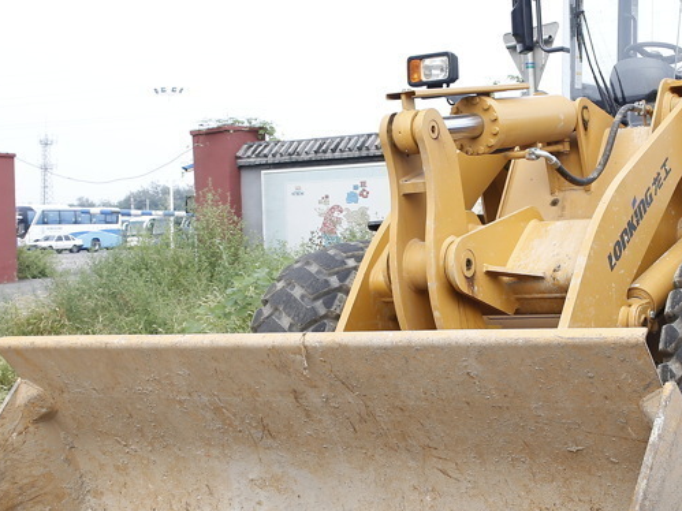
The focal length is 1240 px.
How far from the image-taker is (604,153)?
5167 millimetres

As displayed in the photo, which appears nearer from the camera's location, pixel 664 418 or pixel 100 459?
pixel 664 418

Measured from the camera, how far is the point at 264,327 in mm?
5396

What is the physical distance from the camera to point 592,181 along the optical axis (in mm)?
5072

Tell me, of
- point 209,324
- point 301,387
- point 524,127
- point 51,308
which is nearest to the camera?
point 301,387

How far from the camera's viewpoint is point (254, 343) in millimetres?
4058

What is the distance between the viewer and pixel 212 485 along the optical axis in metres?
4.43

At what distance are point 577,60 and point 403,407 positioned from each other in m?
2.69

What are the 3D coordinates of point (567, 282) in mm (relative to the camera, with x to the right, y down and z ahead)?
(866, 101, 4678)

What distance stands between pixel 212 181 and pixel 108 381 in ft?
41.5

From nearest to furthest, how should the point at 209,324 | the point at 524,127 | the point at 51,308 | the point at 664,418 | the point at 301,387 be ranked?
1. the point at 664,418
2. the point at 301,387
3. the point at 524,127
4. the point at 209,324
5. the point at 51,308

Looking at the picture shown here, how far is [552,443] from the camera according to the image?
3.60 metres

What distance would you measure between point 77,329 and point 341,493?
816 centimetres

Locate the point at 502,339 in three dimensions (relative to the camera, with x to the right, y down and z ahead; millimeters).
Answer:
(456, 237, 3473)

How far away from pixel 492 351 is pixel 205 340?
3.70 feet

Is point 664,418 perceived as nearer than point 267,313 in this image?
Yes

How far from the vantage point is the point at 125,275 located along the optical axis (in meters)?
12.8

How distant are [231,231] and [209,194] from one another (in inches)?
50.9

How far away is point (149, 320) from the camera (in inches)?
447

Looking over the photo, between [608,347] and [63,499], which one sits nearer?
[608,347]

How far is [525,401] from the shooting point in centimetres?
357

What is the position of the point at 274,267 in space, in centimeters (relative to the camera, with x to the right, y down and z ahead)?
(-63, 11, 1198)

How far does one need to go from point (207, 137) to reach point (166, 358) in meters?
13.2
